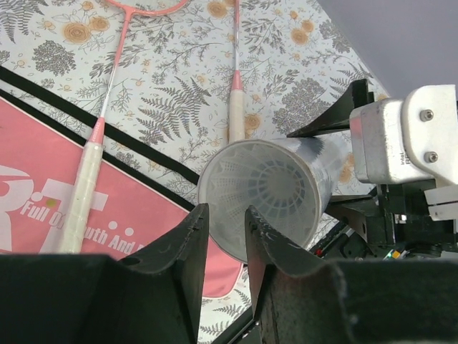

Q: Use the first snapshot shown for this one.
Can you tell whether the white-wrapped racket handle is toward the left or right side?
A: Left.
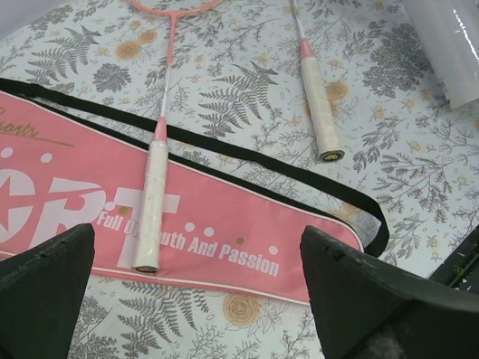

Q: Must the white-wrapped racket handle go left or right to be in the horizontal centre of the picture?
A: Left.
